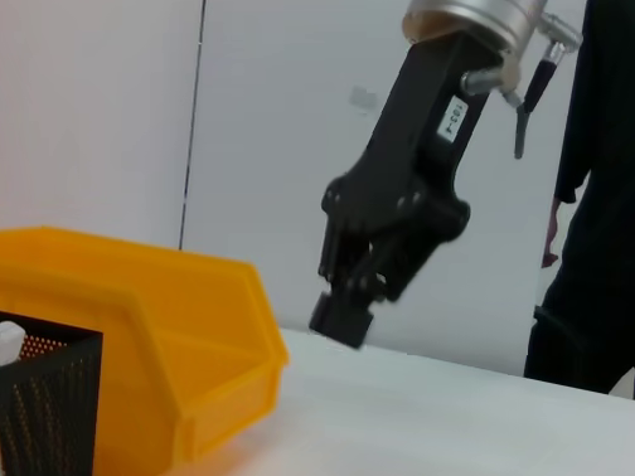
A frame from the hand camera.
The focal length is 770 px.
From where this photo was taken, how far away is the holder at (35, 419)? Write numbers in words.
twelve inches
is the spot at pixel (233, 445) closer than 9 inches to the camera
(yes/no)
no
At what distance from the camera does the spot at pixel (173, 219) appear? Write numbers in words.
thirty-five inches
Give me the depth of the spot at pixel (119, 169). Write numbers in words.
thirty inches
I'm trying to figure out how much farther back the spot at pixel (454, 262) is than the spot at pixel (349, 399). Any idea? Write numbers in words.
seven inches
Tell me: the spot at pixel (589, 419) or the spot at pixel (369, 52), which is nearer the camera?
the spot at pixel (589, 419)
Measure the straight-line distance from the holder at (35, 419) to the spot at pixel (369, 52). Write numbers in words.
twenty-four inches
